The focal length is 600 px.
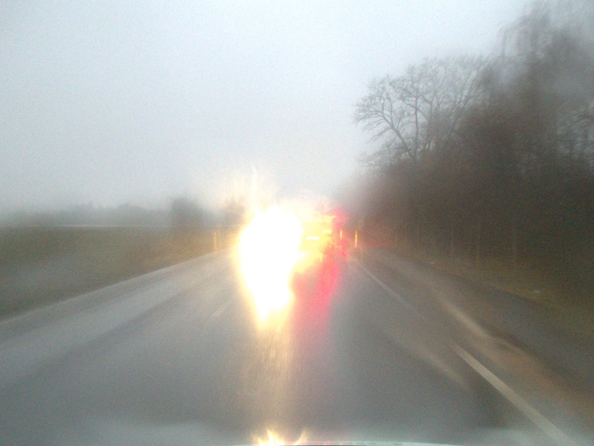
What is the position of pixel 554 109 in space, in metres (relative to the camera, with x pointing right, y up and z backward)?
(7.22, 3.02, -16.49)

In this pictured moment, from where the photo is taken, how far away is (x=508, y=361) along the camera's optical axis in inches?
279

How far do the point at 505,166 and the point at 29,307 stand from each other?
15001 millimetres

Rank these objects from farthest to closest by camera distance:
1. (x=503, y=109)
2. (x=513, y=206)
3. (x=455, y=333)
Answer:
(x=513, y=206)
(x=503, y=109)
(x=455, y=333)

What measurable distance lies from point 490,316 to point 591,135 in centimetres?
1113

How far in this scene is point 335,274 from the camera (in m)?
23.9

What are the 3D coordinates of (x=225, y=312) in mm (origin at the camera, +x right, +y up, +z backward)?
(-1225, -1465, -10337)

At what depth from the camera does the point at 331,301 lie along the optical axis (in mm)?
23671

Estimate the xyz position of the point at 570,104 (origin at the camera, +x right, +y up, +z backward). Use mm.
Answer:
(8354, 3453, -17918)

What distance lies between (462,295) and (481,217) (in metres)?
15.0

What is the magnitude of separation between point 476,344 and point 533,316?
11.3 feet

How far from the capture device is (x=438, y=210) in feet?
120

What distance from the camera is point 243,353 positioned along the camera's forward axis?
283 inches

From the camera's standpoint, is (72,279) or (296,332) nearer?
(296,332)

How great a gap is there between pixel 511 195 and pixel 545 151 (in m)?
5.73

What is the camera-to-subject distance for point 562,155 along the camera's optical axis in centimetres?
1719

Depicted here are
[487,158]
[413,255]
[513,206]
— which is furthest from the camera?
[413,255]

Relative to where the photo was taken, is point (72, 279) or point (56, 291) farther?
point (72, 279)

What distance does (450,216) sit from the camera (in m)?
29.8

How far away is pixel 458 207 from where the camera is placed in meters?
30.5

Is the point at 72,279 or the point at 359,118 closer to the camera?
the point at 72,279

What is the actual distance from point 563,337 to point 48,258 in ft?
123

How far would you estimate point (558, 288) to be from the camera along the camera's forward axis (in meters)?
14.4
